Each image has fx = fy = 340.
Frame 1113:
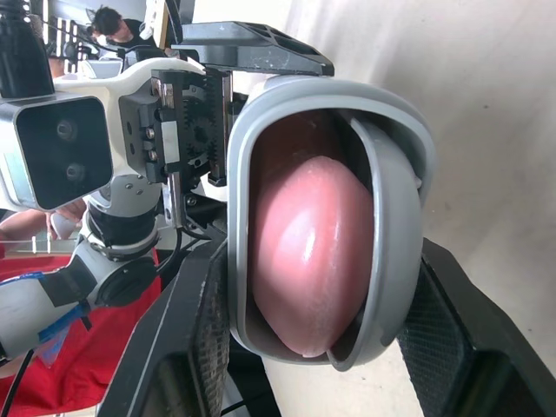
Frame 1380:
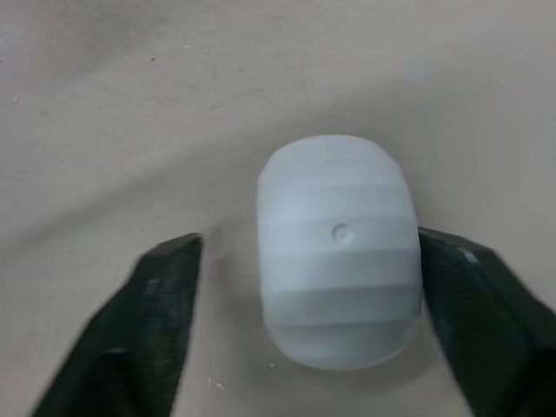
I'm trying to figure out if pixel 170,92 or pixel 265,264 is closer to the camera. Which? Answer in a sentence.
Pixel 265,264 is nearer.
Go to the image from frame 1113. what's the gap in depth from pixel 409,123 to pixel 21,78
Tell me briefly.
Something like 0.063 meters.
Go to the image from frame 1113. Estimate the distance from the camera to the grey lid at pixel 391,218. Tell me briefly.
0.060 meters.
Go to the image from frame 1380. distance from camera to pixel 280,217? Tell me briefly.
0.084 meters, roughly.
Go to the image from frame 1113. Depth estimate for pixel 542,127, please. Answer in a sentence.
That's 0.093 meters.
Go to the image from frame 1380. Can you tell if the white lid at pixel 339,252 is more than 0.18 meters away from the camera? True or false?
false
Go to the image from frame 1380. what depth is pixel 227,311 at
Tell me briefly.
Approximately 0.095 meters.
